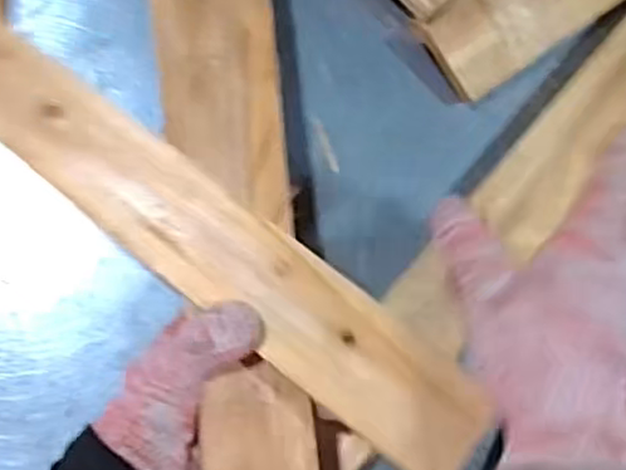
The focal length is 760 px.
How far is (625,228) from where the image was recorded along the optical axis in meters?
0.38

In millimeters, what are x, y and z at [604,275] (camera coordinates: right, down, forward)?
(134, 19, 371)

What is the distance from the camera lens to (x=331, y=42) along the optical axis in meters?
0.55

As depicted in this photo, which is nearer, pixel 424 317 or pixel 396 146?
pixel 424 317

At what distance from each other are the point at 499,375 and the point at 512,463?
0.126ft

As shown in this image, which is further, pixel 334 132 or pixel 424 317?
pixel 334 132

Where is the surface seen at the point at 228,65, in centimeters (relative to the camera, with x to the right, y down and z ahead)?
(-5.1, -9.9, 44.0)

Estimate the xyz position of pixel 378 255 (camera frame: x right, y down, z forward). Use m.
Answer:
(0.044, 0.014, 0.534)

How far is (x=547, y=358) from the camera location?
1.167ft

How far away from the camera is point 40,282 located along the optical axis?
0.50 m

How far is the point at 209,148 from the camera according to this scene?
427 millimetres

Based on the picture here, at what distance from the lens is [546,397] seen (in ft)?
1.15

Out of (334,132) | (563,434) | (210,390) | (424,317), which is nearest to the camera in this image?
(563,434)

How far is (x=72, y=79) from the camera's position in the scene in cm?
41.1

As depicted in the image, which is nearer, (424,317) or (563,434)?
(563,434)

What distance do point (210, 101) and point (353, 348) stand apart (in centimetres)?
16.1

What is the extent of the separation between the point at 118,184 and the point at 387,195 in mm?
208

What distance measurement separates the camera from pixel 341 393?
1.286ft

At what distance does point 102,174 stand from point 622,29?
0.38 metres

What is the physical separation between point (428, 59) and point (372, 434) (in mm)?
286

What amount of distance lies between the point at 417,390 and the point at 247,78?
0.652ft

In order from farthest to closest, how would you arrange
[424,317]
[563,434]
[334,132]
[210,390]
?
[334,132] → [424,317] → [210,390] → [563,434]

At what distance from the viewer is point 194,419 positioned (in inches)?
15.54
